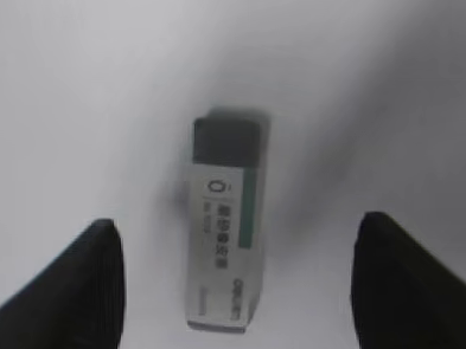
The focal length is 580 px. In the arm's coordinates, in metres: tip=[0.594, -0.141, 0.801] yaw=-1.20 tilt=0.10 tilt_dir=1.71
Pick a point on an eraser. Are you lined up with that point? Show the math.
Eraser: pixel (223, 233)
Spot straight below the gripper: (244, 226)
Offset right in the picture ≈ -0.005 m
Offset up in the picture ≈ -0.002 m
Picture right, in the arm's axes = (cos(yaw), sin(yaw)) = (cos(-1.20), sin(-1.20)) = (0.362, -0.932)
Picture up, in the arm's axes = (-sin(yaw), cos(yaw)) = (0.932, 0.362)
Move = offset right × picture right + offset up × picture up = -0.005 × (0.362, -0.932) + (-0.002) × (0.932, 0.362) = (-0.004, 0.004) m
Target = tip + move = (0.594, -0.141) + (-0.004, 0.004) = (0.590, -0.137) m
Length of the move = √((-0.004)² + 0.004²) = 0.006 m
Lined up (within 0.02 m)? 0.006 < 0.02, so yes
